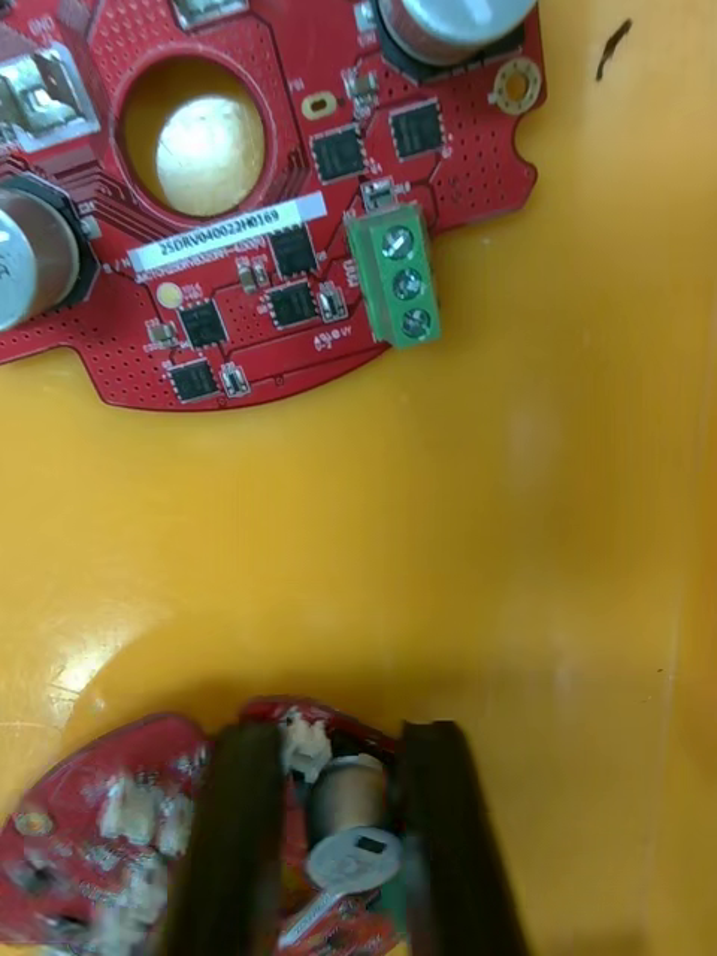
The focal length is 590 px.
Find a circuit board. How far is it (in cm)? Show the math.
Location: (287, 287)
Edge pixels: (51, 205), (522, 205)
Size in the image = 522 - 51 = 471 px
Actual size ≈ 6.4 cm
Depth = focal length · actual size / size in the image = 590 · 6.4 / 471 = 8.0 cm
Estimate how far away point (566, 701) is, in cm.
11.4
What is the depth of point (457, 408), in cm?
9.5
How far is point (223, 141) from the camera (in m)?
0.080
